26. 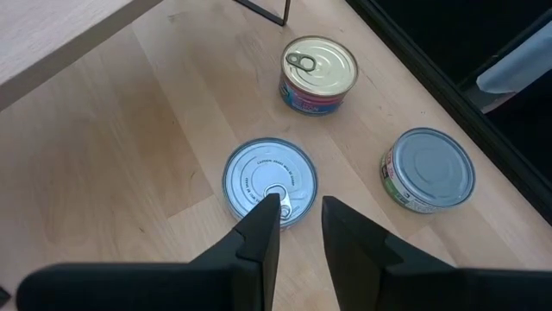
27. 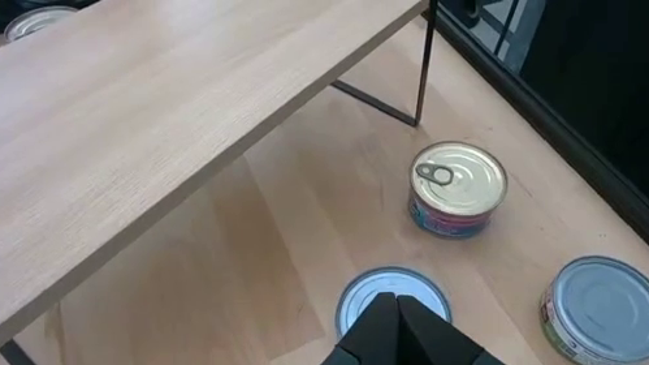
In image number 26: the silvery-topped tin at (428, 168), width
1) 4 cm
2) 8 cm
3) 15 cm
2) 8 cm
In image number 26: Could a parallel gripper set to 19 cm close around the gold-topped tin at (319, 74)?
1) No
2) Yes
2) Yes
